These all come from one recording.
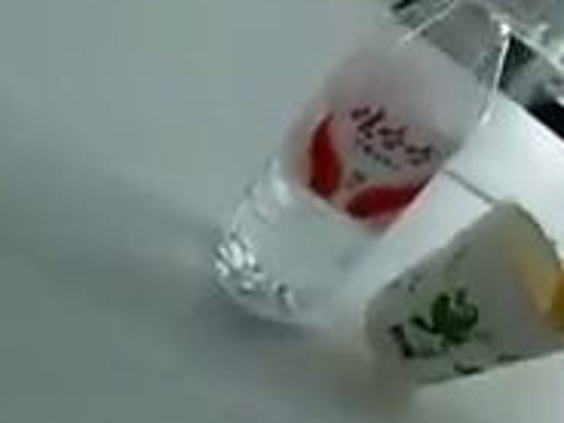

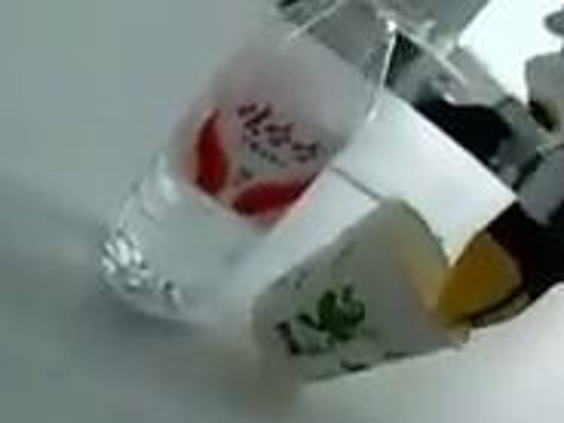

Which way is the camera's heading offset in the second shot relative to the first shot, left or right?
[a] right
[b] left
a
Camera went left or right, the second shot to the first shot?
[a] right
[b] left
b
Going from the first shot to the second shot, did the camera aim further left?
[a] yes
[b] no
b
